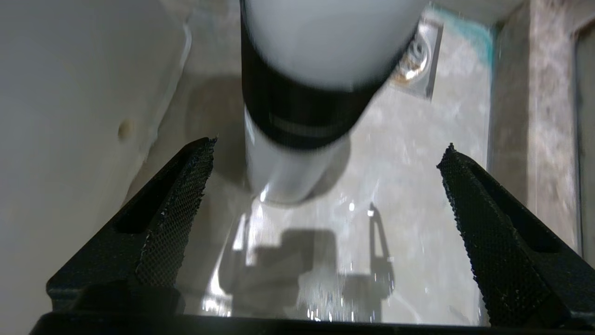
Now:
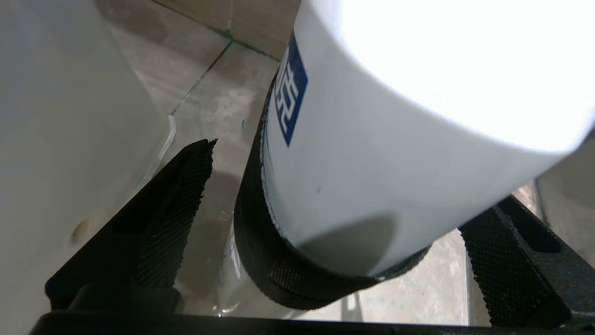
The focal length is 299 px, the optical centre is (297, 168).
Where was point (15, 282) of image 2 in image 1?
[84, 166]
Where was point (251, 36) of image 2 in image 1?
out of view
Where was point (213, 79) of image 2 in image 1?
out of view
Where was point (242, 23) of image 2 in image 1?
out of view
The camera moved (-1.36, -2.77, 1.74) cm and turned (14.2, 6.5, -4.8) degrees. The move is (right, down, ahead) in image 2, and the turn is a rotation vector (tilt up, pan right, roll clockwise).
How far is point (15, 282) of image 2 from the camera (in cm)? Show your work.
Match in image 1: (84, 166)
Lens distortion: small
With the camera's turn undone = (84, 166) rotated by (-14.2, -6.5, 4.8) degrees = (20, 223)
Shift in y = 223 - 282 = -59 px
Pixels from centre = 223 - 168 = 55 px
Depth = (focal length * move down - pixels from centre * move ahead) / shift = (299 * (-2.77) - 55 * 1.74) / (-59) = (-828.23 - 95.7) / (-59) = -923.93 / (-59) = 15.7 cm
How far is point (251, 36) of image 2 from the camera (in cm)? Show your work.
Match in image 1: out of view, so can't triangulate
Depth: about 38.9 cm
